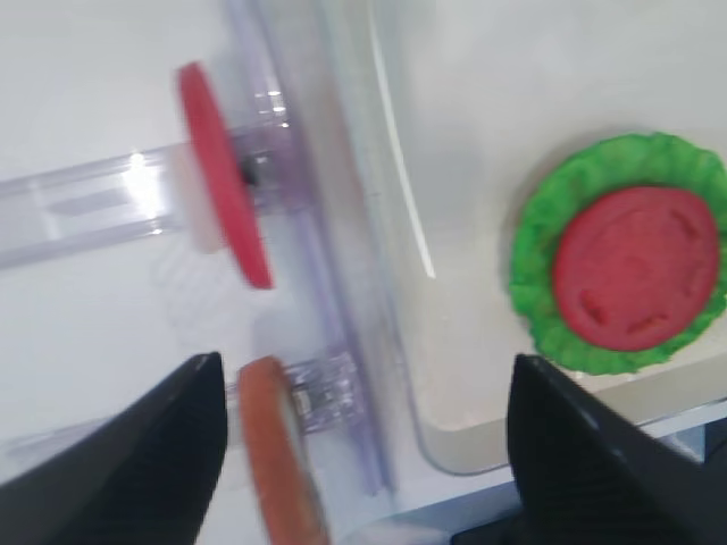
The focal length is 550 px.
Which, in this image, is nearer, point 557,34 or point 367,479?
point 557,34

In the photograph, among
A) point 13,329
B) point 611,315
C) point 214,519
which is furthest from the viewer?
point 214,519

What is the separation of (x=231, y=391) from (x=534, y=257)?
156 millimetres

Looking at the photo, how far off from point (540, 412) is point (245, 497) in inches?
9.02

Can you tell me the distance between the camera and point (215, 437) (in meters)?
0.111

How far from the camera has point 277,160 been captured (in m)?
0.240

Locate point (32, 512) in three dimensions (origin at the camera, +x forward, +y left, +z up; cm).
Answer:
(6.4, 3.8, -3.0)

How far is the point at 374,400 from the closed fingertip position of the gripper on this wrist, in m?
0.171

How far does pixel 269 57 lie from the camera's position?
0.749 feet

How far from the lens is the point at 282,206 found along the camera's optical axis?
0.810ft

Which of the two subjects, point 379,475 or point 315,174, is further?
point 379,475

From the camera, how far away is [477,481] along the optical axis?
31.4cm

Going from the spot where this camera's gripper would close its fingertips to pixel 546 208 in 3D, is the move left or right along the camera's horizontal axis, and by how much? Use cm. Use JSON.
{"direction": "right", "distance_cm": 8.0}

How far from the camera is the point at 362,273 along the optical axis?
26.3 cm

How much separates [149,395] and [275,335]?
0.170 meters

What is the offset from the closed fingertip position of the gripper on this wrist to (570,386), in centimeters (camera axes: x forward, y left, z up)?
(-2.0, -3.6, 0.3)

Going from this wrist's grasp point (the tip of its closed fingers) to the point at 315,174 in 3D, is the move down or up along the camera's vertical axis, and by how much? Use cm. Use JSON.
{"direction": "up", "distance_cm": 6.0}

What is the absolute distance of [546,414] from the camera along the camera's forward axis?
99 millimetres

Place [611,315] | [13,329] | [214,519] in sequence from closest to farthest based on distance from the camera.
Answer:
[13,329] → [611,315] → [214,519]

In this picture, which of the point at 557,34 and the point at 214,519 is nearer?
the point at 557,34

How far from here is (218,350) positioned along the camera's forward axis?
261 mm

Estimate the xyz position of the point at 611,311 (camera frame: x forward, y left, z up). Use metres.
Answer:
(0.264, -0.116, -0.030)

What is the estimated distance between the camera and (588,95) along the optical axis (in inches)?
10.17

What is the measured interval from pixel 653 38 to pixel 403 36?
0.117m

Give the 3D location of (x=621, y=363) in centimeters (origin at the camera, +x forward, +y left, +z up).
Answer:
(28.1, -12.9, -5.8)

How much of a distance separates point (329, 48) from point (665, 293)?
0.628 feet

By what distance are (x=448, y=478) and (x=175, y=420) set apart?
0.252 m
